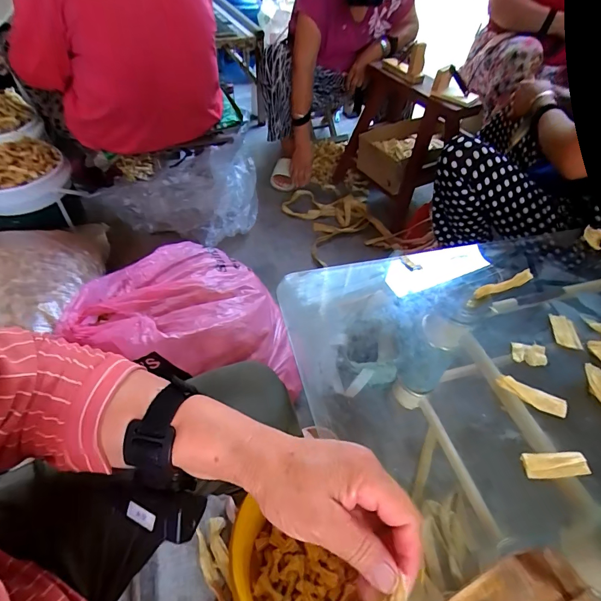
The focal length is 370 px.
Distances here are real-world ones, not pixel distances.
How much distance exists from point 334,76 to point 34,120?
994 mm

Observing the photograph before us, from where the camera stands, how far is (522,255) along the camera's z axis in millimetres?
941

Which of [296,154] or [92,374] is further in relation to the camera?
[296,154]

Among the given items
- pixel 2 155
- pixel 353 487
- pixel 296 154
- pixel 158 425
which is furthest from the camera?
pixel 296 154

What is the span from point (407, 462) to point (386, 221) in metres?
0.844

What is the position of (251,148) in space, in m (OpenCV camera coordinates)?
(-0.198, -0.608, 1.494)

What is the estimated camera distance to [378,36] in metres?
1.353

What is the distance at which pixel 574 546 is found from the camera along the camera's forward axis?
42.0cm

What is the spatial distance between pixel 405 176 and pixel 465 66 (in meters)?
0.855

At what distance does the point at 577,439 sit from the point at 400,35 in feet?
4.841

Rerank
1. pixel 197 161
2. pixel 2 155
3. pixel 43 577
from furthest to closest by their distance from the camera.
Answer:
1. pixel 197 161
2. pixel 2 155
3. pixel 43 577

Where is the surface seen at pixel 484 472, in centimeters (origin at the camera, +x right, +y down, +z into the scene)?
(41.0, 38.5, 83.1)

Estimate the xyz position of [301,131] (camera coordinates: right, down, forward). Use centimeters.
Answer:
(0.3, -62.1, 137.1)

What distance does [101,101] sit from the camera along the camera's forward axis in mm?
902

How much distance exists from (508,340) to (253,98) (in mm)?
1772

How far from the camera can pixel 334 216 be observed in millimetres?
1343

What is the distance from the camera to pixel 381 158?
4.014 ft

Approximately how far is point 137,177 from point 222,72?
1.141m

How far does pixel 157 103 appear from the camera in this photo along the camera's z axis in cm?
85.9

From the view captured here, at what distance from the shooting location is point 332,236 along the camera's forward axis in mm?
1264

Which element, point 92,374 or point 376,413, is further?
point 376,413

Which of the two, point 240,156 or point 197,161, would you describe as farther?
point 240,156

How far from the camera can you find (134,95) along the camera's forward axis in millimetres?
829
